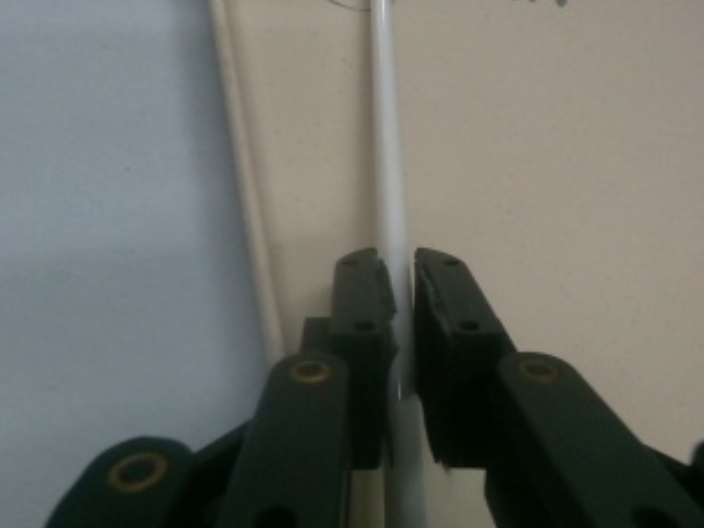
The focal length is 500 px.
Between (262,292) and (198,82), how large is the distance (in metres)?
0.054

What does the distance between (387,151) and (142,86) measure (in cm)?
5.9

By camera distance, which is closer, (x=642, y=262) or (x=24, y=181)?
(x=24, y=181)

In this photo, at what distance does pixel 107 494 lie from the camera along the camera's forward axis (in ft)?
0.169

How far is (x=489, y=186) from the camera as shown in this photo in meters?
0.138

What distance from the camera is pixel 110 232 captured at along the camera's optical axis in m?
0.102

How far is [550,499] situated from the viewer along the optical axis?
0.052 meters

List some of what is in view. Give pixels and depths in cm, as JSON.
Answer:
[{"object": "chopstick", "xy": [387, 133], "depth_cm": 12.6}, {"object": "tray", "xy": [607, 216], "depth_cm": 15.1}]

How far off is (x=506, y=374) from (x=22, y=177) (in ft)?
0.320

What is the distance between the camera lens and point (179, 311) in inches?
4.04

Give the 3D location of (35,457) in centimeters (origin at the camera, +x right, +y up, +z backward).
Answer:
(-5.6, -3.4, -8.7)

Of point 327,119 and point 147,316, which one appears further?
point 327,119

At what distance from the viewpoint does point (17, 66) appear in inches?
4.13

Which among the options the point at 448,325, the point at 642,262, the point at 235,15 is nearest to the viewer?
the point at 448,325

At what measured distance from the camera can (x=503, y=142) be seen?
144mm

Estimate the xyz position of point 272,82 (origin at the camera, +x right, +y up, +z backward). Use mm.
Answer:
(-19, 44, -122)

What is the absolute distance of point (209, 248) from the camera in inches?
4.26

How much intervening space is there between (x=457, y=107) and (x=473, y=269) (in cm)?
4.8
